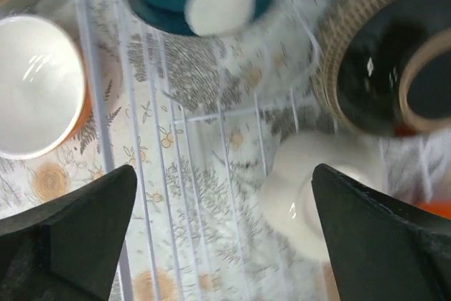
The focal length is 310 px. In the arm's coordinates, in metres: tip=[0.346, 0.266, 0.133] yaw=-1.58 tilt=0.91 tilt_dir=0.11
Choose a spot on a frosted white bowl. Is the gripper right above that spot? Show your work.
Frosted white bowl: pixel (22, 90)
Spot straight below the gripper: (249, 155)
Error right in the image ≈ -0.221 m
Error up in the image ≈ 0.064 m
Image right, in the arm's axes = (cos(yaw), sin(yaw)) = (cos(-1.58), sin(-1.58)) = (-0.009, -1.000)
Image up, in the arm's axes = (-sin(yaw), cos(yaw)) = (1.000, -0.009)
Move = error right * image right + error up * image up = -0.221 * (-0.009, -1.000) + 0.064 * (1.000, -0.009) = (0.066, 0.220) m
New position = tip + move = (0.346, 0.266) + (0.066, 0.220) = (0.412, 0.486) m
Distance to move = sqrt(0.066^2 + 0.220^2) = 0.230 m
Lined up (within 0.02 m)? 0.230 >= 0.02, so no
